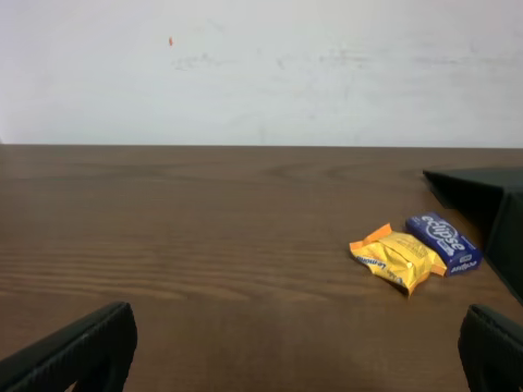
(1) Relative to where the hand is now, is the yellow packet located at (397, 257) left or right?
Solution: right
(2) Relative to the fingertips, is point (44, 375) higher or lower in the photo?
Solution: lower
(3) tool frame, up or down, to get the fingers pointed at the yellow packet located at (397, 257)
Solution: down
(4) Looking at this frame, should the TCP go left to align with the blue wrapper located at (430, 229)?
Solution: no
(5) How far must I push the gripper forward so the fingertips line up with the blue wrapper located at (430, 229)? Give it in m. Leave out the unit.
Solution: 0.245
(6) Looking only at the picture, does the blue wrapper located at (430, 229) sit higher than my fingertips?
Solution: yes
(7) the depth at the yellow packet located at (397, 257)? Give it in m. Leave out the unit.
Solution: 0.329
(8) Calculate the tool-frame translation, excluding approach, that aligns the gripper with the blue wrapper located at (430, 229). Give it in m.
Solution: right by 0.142 and down by 0.120
